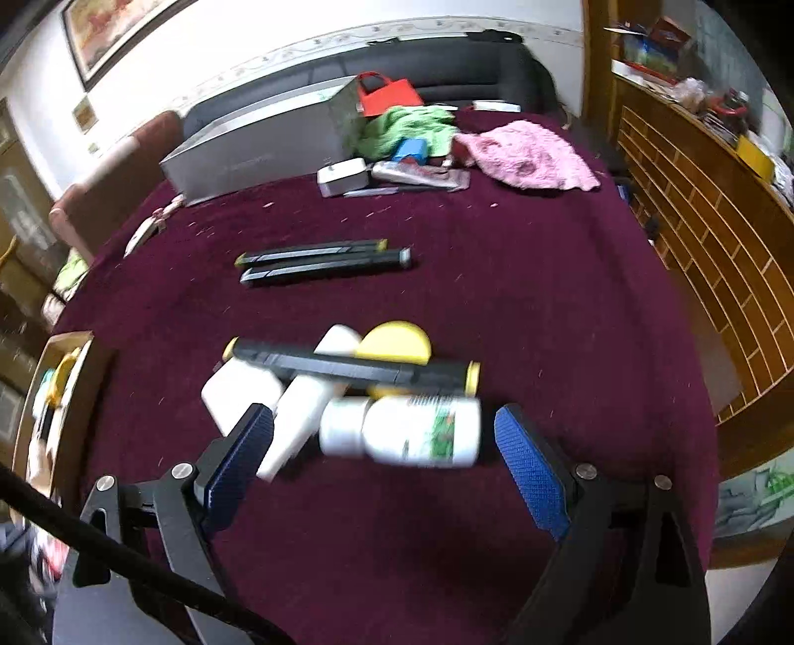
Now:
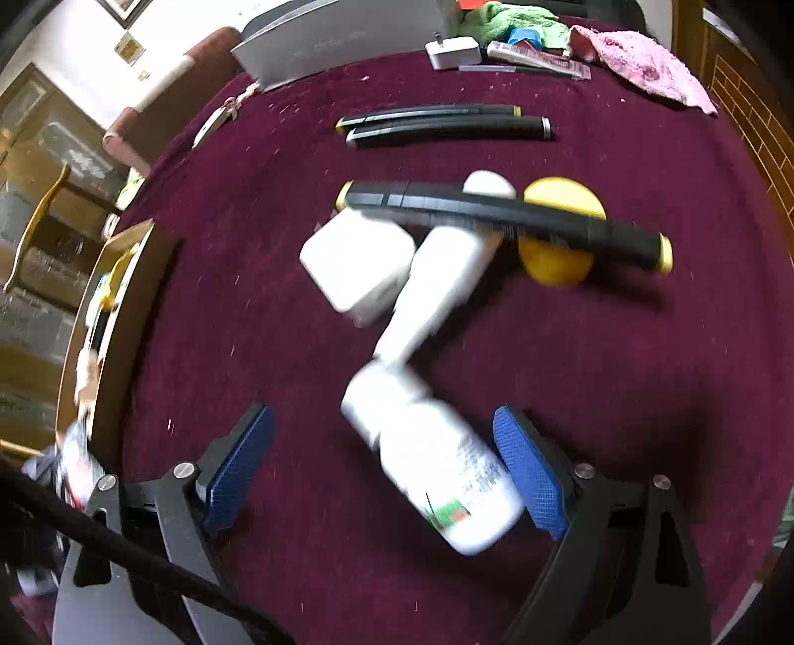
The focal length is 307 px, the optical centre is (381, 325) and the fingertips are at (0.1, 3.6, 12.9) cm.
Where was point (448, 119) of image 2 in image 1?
[321, 261]
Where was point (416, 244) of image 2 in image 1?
[283, 388]
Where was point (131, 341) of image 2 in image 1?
[78, 436]
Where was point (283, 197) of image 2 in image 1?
[195, 329]
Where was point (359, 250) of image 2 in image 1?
[242, 392]
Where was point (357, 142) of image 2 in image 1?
[251, 282]
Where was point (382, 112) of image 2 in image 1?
[275, 249]
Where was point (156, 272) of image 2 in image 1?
[96, 378]
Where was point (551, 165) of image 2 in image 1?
[408, 294]
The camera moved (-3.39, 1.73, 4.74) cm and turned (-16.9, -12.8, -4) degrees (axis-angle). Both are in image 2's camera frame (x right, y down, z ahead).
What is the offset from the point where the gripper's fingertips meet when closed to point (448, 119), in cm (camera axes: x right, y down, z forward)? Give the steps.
In image 1: (321, 261)
Lens distortion: too large to triangulate
Depth ≈ 16.9 cm
Right of the camera ≈ 4.5 cm
Down from the camera ≈ -13.9 cm
Offset = (right, down, depth) - fingertips = (4.5, -13.9, 16.9) - (0.1, 3.6, 12.9) = (4.4, -17.5, 4.0) cm
Would closing now pinch that exact spot? no
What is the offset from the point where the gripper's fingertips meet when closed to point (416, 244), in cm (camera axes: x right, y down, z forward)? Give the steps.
In image 1: (283, 388)
Lens distortion: too large to triangulate
Depth ≈ 14.0 cm
Right of the camera = (x - centre x) * depth / focal length = (416 - 381) * 14.0 / 307 = 1.6 cm
Down from the camera = (y - centre y) * depth / focal length = (244 - 325) * 14.0 / 307 = -3.7 cm
Offset = (right, down, depth) - fingertips = (1.6, -3.7, 14.0) - (0.1, 3.6, 12.9) = (1.5, -7.3, 1.1) cm
Would closing now pinch that exact spot? no
